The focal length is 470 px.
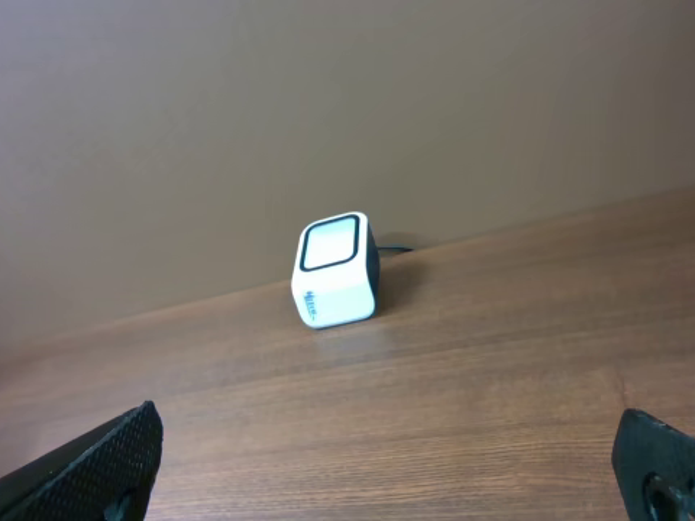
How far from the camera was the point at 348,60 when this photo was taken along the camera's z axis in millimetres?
542

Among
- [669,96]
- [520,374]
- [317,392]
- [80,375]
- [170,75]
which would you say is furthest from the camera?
[80,375]

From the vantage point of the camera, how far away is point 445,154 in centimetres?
56.9

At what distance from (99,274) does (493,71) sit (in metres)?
0.654

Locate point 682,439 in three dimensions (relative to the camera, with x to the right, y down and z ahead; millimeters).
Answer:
(55, 29, 72)

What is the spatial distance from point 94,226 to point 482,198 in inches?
22.29

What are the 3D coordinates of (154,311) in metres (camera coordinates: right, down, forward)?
(-0.307, 0.082, 0.779)

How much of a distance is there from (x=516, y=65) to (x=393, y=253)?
280mm

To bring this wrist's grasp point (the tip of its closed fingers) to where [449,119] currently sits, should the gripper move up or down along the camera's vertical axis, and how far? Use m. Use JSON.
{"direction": "up", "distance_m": 0.202}

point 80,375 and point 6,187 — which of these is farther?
point 6,187

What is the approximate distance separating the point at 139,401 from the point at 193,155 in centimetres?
31.4

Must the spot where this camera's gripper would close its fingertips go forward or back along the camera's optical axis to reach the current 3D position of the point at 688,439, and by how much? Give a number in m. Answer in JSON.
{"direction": "back", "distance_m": 0.022}

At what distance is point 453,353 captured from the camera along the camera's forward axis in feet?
1.349

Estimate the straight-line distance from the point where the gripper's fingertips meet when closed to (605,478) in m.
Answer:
0.236

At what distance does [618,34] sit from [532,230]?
0.760 ft

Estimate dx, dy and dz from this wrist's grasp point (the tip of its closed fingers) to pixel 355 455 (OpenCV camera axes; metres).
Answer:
(-0.002, 0.110, 0.254)

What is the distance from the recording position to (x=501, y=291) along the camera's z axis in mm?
472

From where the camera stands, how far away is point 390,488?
310 mm

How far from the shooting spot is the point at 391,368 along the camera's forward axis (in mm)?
427

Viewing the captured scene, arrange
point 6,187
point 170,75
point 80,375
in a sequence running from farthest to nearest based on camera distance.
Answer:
point 6,187, point 80,375, point 170,75

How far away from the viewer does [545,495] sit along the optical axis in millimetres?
265

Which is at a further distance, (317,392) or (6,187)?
(6,187)

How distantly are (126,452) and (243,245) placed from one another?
617mm

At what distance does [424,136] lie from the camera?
564 millimetres

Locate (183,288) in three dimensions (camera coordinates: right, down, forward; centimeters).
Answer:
(-25.2, 4.4, 75.2)

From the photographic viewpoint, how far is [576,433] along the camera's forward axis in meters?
0.292
